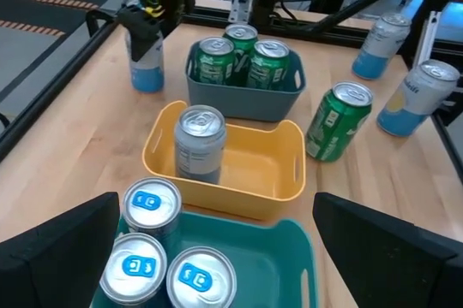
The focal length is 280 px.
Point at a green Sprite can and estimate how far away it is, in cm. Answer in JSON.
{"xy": [241, 33], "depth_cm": 46.4}
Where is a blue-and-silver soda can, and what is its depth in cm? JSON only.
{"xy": [389, 31], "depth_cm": 54.1}
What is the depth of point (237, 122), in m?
0.511
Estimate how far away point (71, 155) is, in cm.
45.1
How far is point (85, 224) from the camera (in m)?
0.078
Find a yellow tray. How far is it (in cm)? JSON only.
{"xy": [261, 180], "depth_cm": 42.9}
